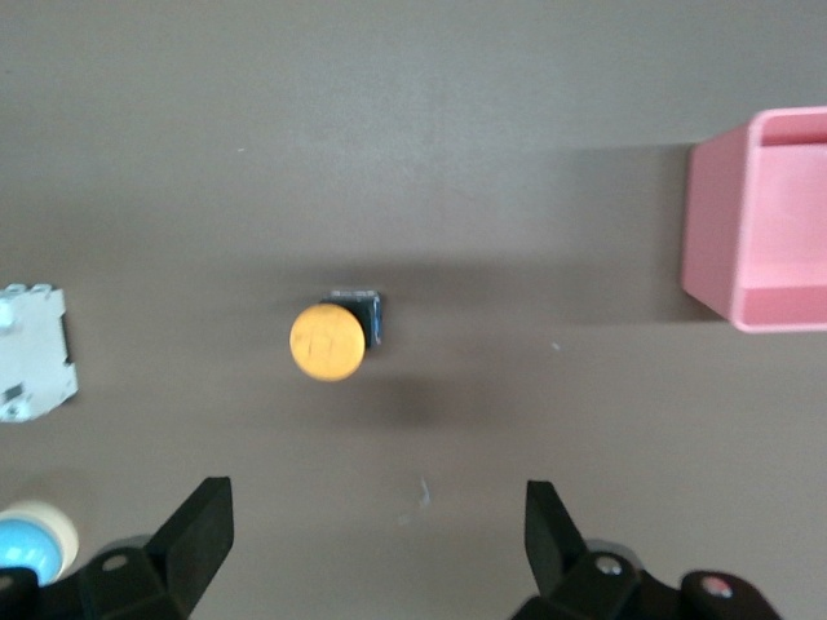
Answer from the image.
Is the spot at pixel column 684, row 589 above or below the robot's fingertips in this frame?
below
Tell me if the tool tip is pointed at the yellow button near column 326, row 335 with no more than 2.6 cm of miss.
no
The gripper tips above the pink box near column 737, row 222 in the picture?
no
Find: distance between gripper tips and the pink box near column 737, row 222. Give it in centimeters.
22.1 cm
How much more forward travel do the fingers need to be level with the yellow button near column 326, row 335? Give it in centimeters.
9.4 cm
